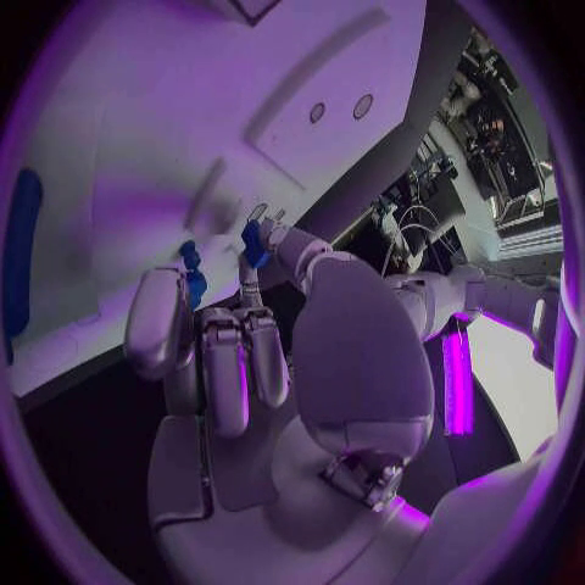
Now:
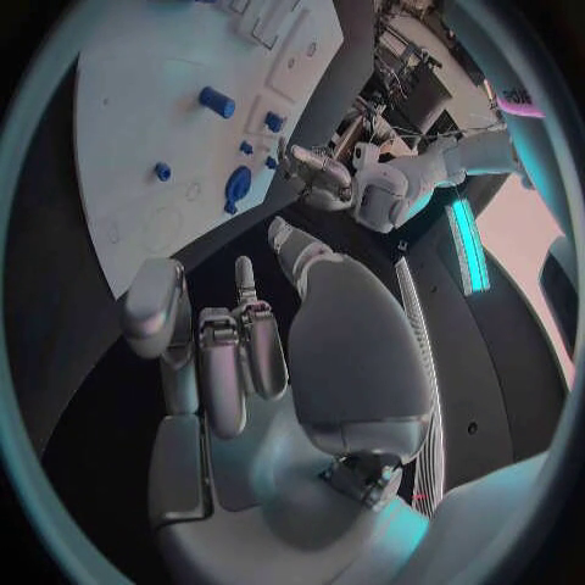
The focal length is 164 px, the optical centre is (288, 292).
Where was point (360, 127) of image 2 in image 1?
[368, 217]
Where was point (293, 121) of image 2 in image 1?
[295, 213]
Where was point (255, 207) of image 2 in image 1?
[221, 299]
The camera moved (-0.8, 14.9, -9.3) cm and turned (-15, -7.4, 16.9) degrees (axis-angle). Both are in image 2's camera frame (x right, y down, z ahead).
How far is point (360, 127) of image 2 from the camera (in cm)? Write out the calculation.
In image 1: (368, 217)
Lens distortion: too large to triangulate
Estimated depth ~ 125.3 cm
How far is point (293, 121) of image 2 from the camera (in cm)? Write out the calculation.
In image 1: (295, 213)
Lens distortion: too large to triangulate
Estimated depth ~ 27.0 cm
